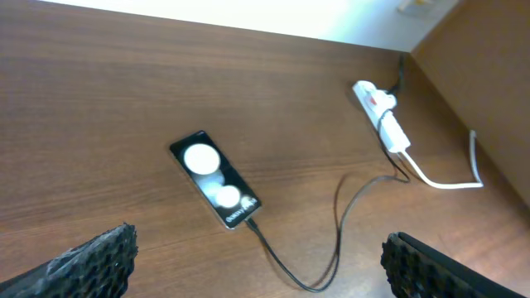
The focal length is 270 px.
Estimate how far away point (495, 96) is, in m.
0.787
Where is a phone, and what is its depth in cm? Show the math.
Pixel: (228, 194)
Edges: (187, 137), (246, 219)
Apparent size = sqrt((246 - 187)^2 + (219 - 137)^2) = 101 px
Real size ≈ 16.4 cm
Depth = focal length * real size / apparent size = 270 * 16.4 / 101 = 43.8 cm
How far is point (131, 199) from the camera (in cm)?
36.7
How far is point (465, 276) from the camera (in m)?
0.065
